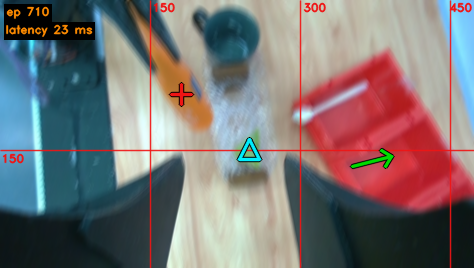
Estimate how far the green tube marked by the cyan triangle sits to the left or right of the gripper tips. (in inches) My estimate is 1.0 inches right.
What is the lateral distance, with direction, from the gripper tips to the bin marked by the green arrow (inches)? 12.2 inches right or so.
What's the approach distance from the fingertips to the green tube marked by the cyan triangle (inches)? About 4.0 inches along the axis.
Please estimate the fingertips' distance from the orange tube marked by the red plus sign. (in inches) 2.1 inches away.
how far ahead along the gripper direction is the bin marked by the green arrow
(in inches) Something like 7.1 inches.
